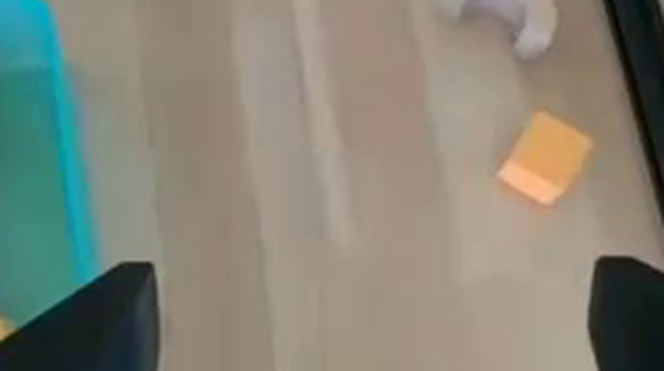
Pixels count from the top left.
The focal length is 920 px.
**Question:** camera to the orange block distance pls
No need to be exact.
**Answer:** 17 in

